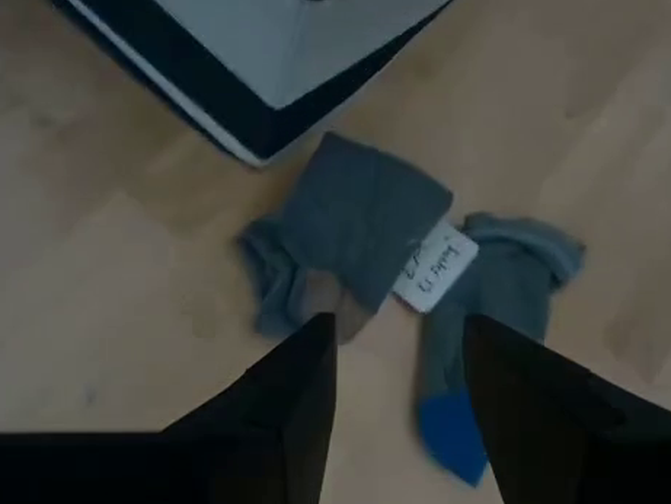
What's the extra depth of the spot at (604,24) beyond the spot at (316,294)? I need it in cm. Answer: About 11 cm further away.
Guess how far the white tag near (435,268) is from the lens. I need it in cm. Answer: I'd estimate 25 cm.
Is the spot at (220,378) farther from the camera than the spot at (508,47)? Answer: no
